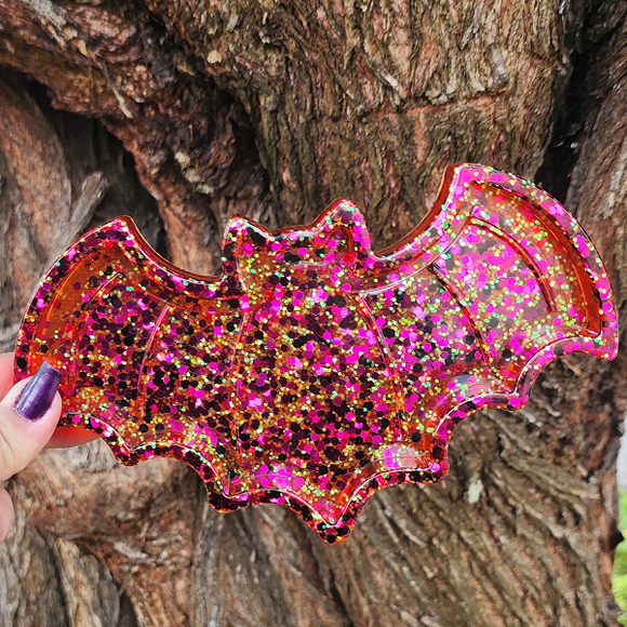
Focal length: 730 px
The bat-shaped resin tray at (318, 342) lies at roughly 23.1cm from the camera.
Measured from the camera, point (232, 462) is 24.2cm away.
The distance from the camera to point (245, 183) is 28.2cm.
